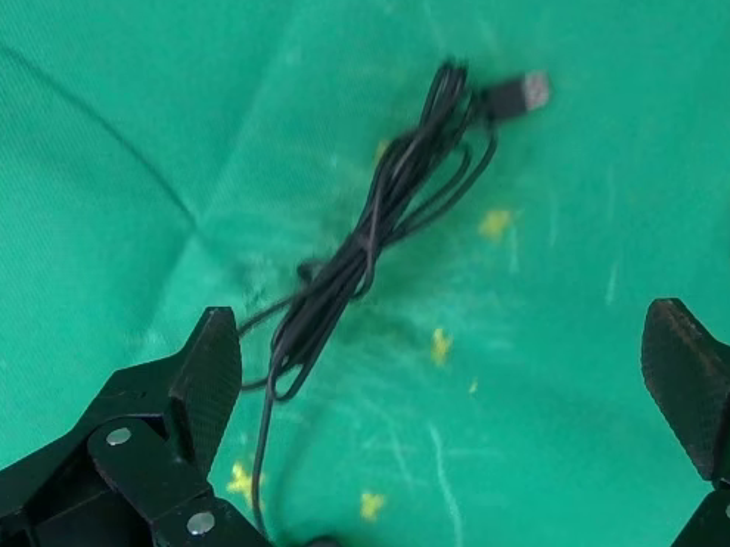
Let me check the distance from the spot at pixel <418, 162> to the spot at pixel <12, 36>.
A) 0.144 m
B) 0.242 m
A
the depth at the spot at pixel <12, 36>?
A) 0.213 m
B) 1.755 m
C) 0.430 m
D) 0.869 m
A
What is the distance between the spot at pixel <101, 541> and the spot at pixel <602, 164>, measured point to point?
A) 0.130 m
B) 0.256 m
B
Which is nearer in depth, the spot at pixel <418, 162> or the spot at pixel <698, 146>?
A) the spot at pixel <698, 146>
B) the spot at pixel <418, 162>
B
